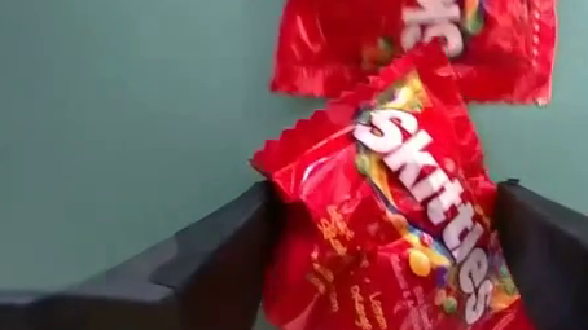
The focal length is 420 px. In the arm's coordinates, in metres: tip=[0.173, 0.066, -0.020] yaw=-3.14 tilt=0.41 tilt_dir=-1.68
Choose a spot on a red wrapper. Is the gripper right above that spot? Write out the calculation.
Red wrapper: pixel (389, 286)
Going straight down, the gripper lands at: (386, 201)
Error right in the image ≈ -0.003 m
Error up in the image ≈ -0.015 m
Image right, in the arm's axes = (cos(yaw), sin(yaw)) = (cos(-3.14), sin(-3.14)) = (-1.000, -0.002)
Image up, in the arm's axes = (-sin(yaw), cos(yaw)) = (0.002, -1.000)
Move = error right · image right + error up · image up = -0.003 · (-1.000, -0.002) + (-0.015) · (0.002, -1.000) = (0.003, 0.015) m
New position = tip + move = (0.173, 0.066) + (0.003, 0.015) = (0.176, 0.081) m
Distance to move = √(0.003² + 0.015²) = 0.015 m
Lined up (within 0.02 m)? 0.015 < 0.02, so yes
